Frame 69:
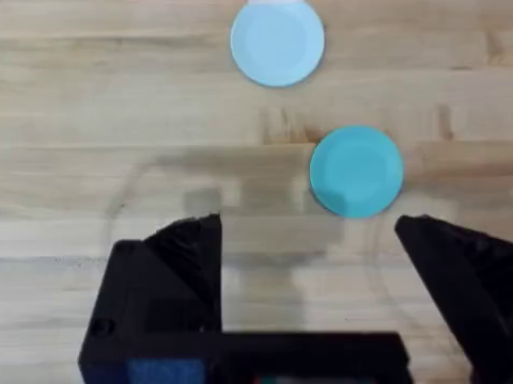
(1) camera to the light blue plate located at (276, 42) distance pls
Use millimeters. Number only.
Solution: 486
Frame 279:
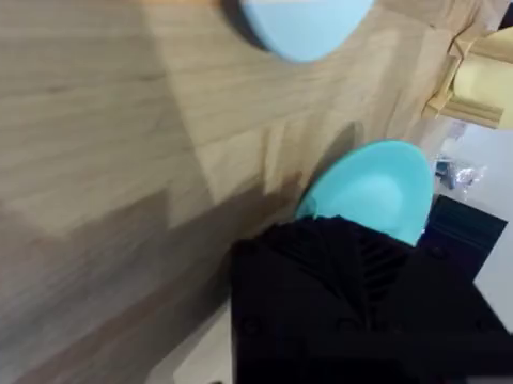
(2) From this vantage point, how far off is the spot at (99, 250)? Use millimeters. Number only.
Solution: 89
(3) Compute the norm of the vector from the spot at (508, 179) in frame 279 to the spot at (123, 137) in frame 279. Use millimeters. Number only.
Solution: 2362
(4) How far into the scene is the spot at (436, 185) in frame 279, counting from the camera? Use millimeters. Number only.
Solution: 2311
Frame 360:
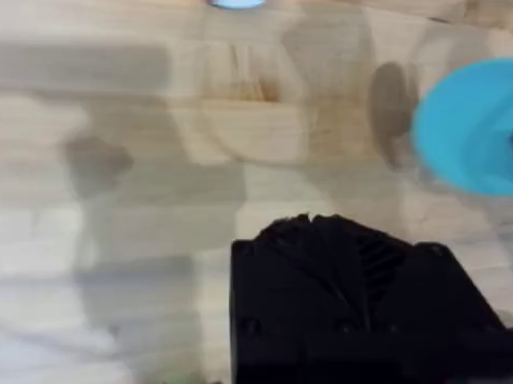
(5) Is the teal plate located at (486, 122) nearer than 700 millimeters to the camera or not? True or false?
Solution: true
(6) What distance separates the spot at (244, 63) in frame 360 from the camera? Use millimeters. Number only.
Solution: 327
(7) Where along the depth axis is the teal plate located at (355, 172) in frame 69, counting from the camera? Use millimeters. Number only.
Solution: 496
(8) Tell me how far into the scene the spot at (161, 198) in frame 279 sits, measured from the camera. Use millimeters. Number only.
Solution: 101
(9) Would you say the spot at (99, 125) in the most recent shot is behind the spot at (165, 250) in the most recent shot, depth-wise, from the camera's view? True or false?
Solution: false
